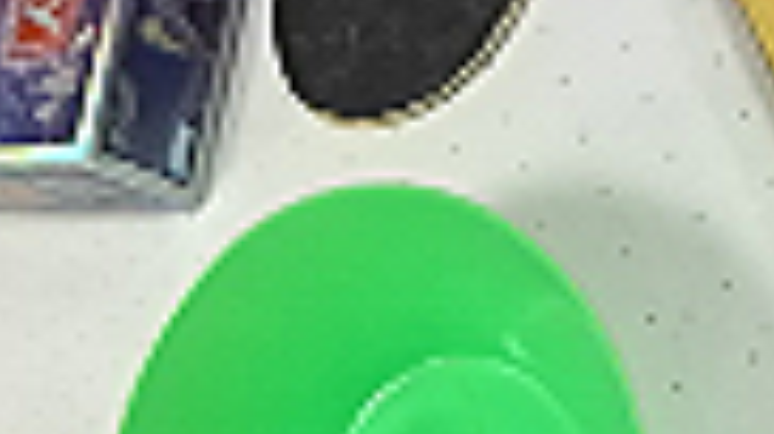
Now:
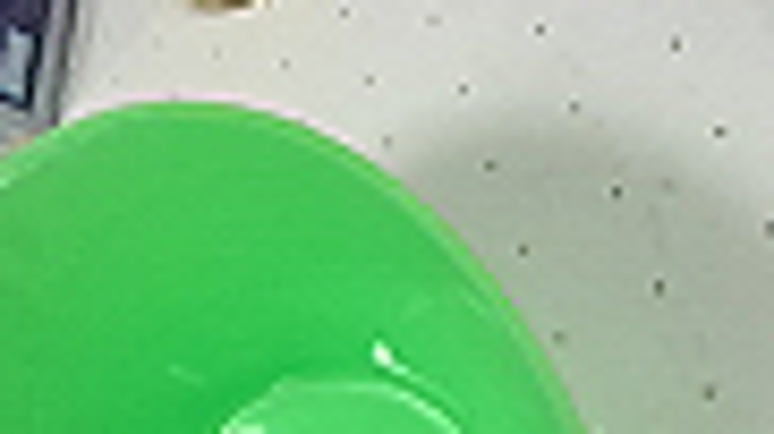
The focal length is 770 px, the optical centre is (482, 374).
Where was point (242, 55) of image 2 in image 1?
[370, 168]
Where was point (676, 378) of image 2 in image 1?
out of view
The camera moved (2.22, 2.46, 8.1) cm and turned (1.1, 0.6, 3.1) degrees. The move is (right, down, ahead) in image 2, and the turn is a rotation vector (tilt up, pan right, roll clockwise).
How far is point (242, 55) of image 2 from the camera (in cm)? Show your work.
Match in image 1: (370, 168)
Lens distortion: small
Without the rotation = (370, 168) rotated by (-1.1, -0.6, -3.1) degrees = (352, 190)
Shift in y = 190 - 55 = 135 px
Pixels from centre = 190 - 374 = -184 px
Depth = (focal length × move down - pixels from centre × move ahead) / shift = (770 × 2.46 - (-184) × 8.1) / 135 = (1894.2 - (-1490.4)) / 135 = 3384.6 / 135 = 25.1 cm
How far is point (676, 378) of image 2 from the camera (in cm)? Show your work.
Match in image 1: out of view, so can't triangulate
Depth ≈ 16.1 cm
